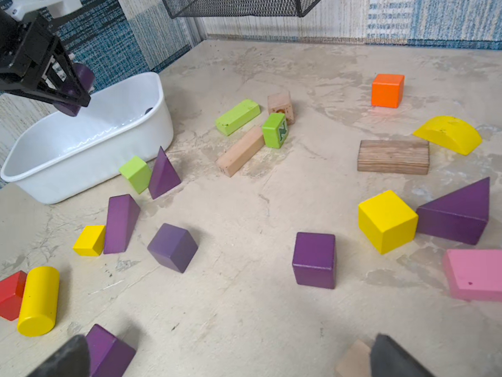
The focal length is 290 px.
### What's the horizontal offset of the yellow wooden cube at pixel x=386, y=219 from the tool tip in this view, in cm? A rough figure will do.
12cm right

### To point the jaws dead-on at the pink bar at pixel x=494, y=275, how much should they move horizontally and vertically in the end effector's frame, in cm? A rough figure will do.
17cm right, 4cm down

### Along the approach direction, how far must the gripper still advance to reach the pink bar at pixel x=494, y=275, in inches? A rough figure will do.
~3in

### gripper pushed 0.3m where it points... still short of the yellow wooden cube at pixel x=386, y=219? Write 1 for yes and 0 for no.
0

